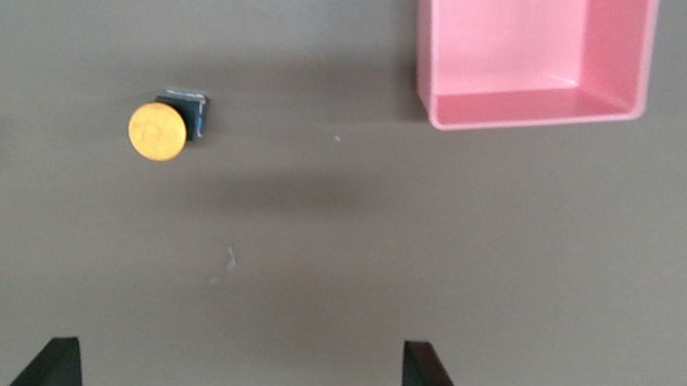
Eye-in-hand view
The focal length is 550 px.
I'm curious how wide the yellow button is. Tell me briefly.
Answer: Probably around 0.038 m.
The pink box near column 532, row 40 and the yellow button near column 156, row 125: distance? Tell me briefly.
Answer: It comes to 0.291 m.
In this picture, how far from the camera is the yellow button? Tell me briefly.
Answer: Its depth is about 0.360 m.
